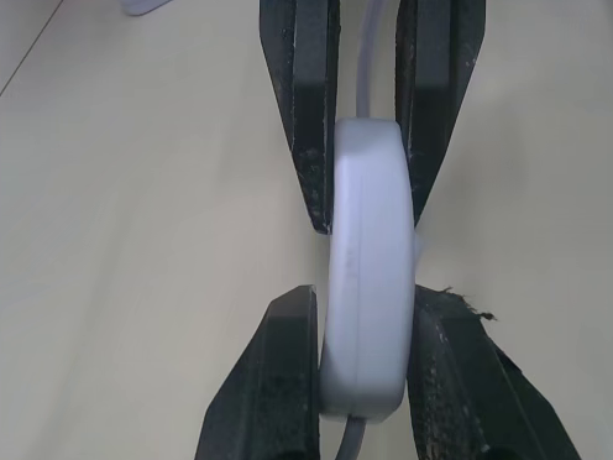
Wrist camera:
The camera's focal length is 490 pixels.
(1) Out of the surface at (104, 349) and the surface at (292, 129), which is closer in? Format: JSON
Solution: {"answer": "surface at (292, 129)"}
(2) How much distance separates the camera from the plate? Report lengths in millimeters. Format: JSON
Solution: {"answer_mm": null}
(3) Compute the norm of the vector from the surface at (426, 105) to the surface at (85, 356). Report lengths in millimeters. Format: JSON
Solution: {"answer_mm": 149}
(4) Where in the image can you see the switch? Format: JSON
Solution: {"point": [361, 293]}
